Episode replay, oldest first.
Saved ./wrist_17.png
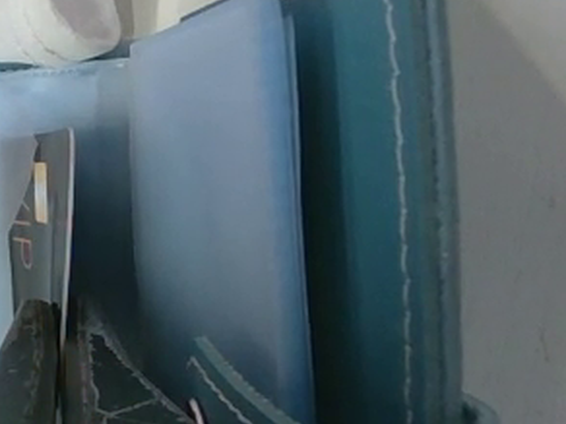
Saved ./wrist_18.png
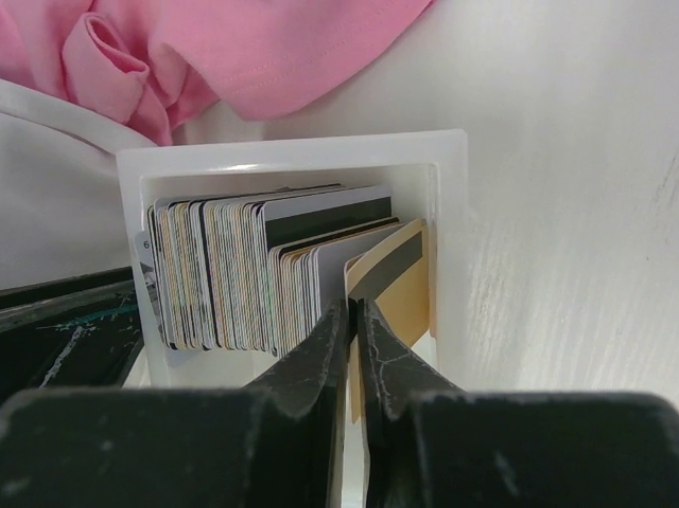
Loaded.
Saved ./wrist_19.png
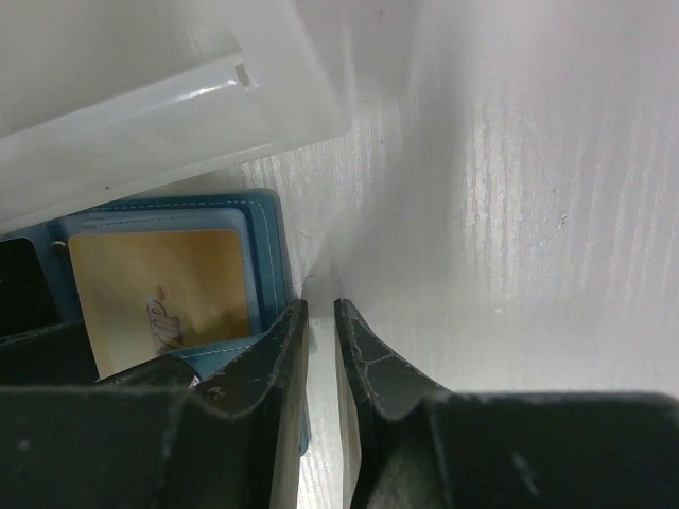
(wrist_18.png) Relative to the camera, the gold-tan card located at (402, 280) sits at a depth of 0.172 m.
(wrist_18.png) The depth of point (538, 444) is 0.031 m.
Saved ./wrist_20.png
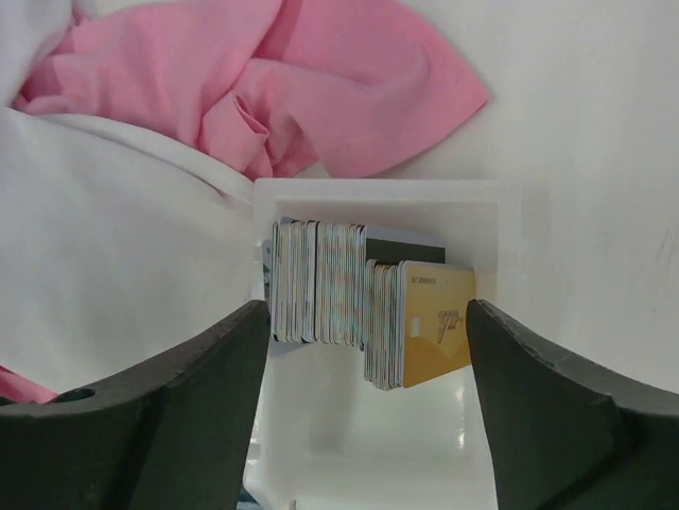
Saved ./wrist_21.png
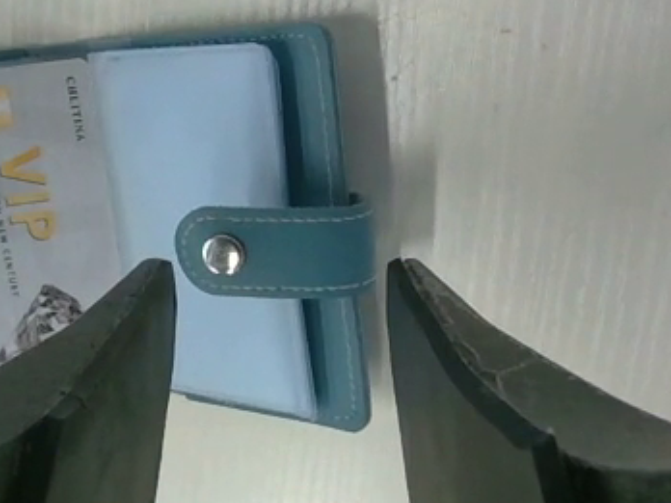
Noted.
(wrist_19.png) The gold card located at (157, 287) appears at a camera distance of 0.144 m.
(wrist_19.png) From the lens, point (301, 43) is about 0.079 m away.
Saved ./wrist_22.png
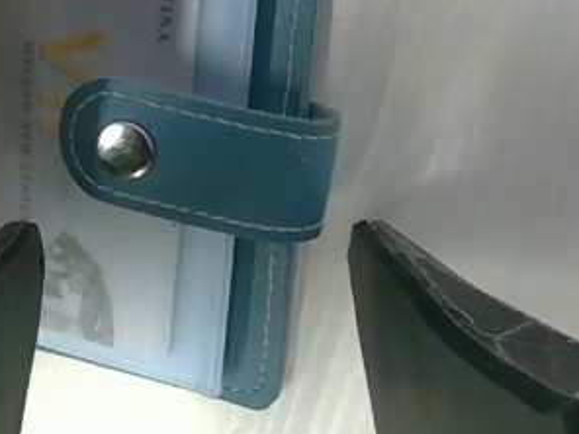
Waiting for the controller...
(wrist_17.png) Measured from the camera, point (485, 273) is 0.127 m away.
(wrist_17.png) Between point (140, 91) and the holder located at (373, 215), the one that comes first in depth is the holder located at (373, 215).
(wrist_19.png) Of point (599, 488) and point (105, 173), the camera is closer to point (599, 488).
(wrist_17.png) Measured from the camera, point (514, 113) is 0.124 m away.
